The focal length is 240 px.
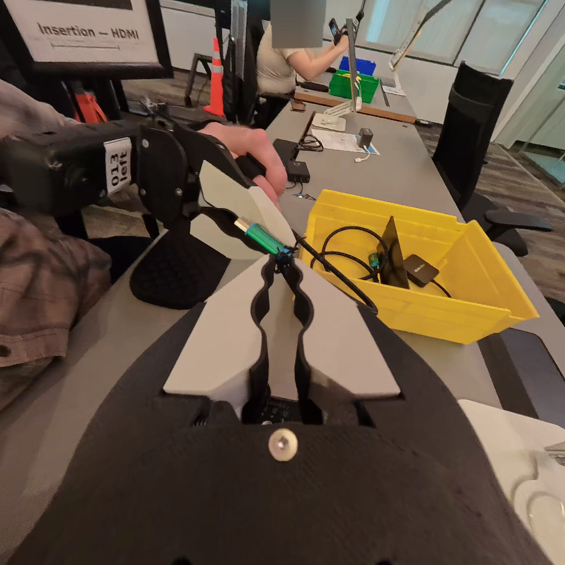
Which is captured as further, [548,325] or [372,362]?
[548,325]

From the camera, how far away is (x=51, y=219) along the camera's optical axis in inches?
57.48

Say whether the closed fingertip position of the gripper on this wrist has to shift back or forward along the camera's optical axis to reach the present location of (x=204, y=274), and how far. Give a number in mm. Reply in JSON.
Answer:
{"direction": "forward", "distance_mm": 222}

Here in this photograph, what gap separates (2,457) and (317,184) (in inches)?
32.53

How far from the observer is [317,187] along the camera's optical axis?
0.77 meters

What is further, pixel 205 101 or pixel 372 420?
pixel 205 101

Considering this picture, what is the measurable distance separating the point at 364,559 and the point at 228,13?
4002 millimetres

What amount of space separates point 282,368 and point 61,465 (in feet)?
0.77

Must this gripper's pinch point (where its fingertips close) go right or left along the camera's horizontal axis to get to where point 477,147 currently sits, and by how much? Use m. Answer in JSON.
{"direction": "right", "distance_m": 0.703}

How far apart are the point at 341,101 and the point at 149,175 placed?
1.68 metres

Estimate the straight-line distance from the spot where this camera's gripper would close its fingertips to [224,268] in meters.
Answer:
0.27

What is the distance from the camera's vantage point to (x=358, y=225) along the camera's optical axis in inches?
18.10

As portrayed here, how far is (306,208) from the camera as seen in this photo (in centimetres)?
57.4

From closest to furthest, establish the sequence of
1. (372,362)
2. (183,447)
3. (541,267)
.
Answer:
1. (183,447)
2. (372,362)
3. (541,267)

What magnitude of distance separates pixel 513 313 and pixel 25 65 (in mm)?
812

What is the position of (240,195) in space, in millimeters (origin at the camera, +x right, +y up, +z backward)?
(-30, 63, -172)

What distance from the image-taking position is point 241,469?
0.05 meters

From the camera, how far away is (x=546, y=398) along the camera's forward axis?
33.2 centimetres

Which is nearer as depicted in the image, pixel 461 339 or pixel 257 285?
pixel 257 285

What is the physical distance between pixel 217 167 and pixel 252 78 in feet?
6.80

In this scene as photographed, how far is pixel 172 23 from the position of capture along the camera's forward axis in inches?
138.52

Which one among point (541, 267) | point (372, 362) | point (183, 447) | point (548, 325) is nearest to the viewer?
point (183, 447)

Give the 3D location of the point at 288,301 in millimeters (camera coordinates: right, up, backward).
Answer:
(9, -30, -384)

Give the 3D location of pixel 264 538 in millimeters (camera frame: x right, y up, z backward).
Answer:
(-3, -41, -38)

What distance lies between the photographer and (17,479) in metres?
0.21

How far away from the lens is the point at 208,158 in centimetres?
17.1

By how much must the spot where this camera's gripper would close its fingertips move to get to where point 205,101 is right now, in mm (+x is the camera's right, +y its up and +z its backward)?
(-1104, 2578, -3235)
